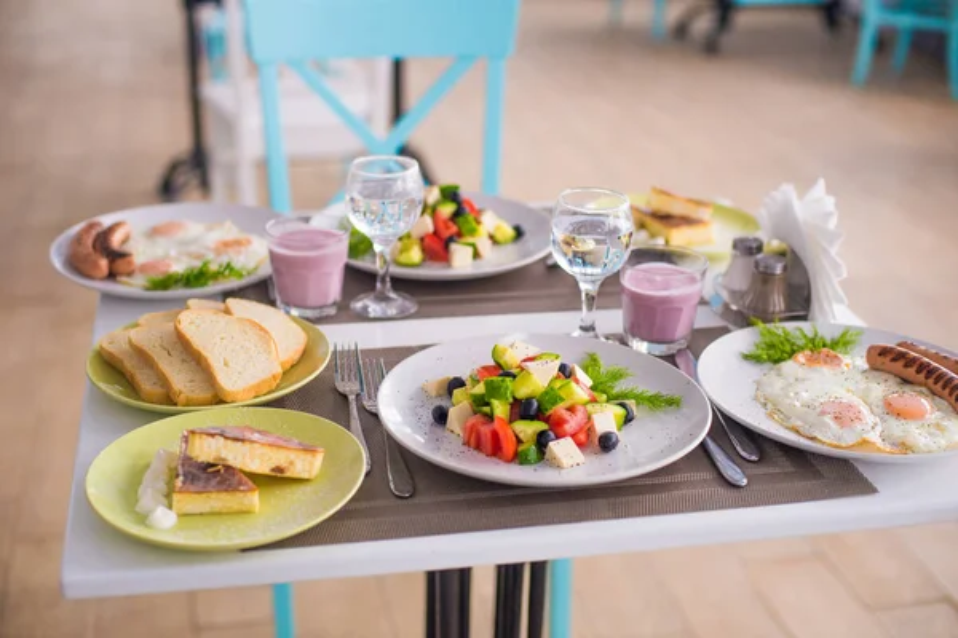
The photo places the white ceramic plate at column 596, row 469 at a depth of 1.3 m.
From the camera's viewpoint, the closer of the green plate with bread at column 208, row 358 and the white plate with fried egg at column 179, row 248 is the green plate with bread.
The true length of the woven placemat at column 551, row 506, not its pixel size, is 0.4 m.
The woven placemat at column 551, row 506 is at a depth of 1.3 m.
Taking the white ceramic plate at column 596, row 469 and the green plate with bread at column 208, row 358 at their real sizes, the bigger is the white ceramic plate.
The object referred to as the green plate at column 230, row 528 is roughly 0.2 m long.
